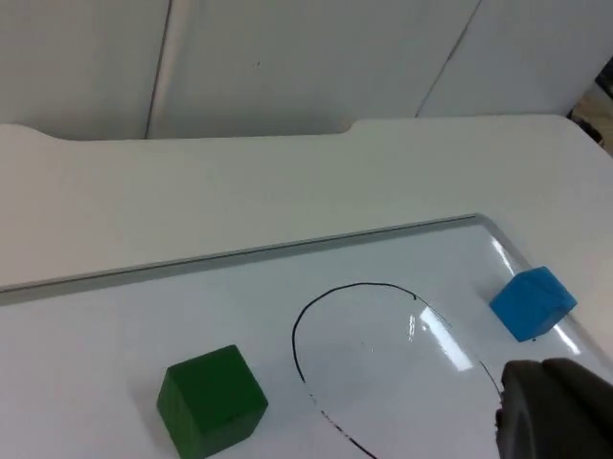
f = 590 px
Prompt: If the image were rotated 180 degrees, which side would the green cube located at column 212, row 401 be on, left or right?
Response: Right.

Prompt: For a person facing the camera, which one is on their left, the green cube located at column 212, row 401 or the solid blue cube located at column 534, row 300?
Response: The solid blue cube.

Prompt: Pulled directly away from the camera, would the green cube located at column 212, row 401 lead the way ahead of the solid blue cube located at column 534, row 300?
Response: No.

